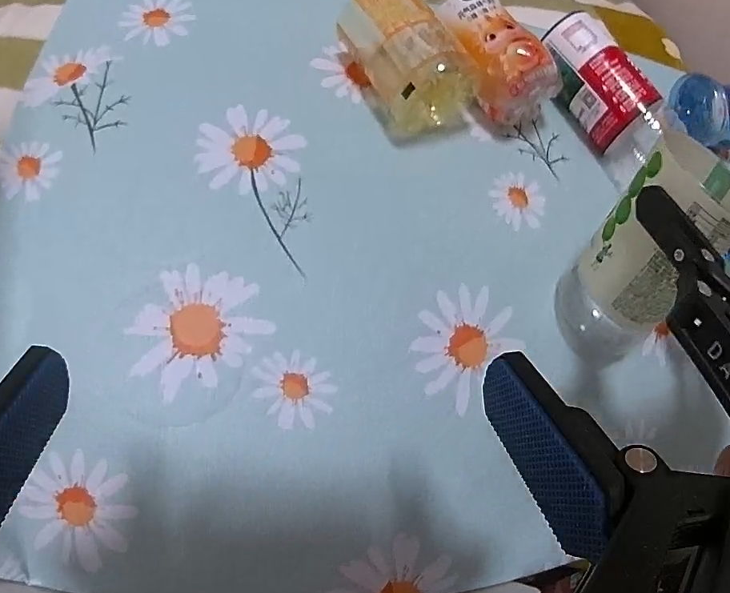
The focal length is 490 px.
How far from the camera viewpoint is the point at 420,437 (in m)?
0.227

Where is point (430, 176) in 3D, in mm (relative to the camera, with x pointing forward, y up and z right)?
(279, 68, 39)

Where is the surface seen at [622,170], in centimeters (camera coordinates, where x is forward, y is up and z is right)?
(32.7, 8.4, 19.6)

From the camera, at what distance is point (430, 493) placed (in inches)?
8.58

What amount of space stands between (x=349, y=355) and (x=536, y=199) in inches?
6.16

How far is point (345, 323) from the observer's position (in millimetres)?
236

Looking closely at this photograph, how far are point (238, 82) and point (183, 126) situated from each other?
46 mm

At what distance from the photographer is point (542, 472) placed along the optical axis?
0.095m

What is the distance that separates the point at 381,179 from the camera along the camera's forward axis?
0.269 m

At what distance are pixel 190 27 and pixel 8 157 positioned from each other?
14.8 centimetres

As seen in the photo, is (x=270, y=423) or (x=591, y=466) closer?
(x=591, y=466)

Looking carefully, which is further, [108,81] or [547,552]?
[108,81]

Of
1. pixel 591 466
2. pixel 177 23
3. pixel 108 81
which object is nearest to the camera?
pixel 591 466

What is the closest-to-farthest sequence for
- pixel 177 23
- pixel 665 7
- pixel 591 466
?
pixel 591 466 < pixel 177 23 < pixel 665 7

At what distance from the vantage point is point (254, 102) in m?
0.266

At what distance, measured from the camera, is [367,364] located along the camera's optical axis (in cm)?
23.2

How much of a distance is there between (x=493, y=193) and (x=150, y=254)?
0.197 metres

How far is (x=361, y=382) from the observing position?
22.9 centimetres

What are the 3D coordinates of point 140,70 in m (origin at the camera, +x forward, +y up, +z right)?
(0.253, 0.135, -0.134)

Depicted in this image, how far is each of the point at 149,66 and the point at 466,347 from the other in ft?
0.806

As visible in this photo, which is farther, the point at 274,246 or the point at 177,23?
the point at 177,23

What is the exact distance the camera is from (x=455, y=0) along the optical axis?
0.273m

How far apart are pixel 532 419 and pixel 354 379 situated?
0.135 metres
